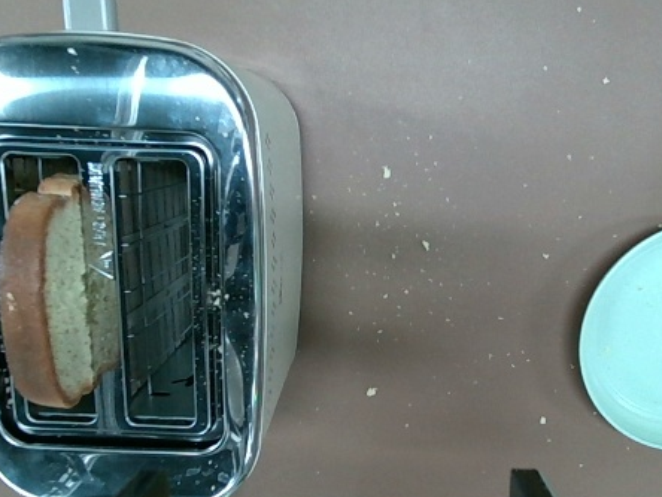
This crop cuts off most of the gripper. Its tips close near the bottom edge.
Please estimate the fingertips' distance from the toaster located at (x=261, y=197).
1: 7.4 centimeters
2: 3.4 centimeters
3: 15.8 centimeters
4: 1.6 centimeters
3

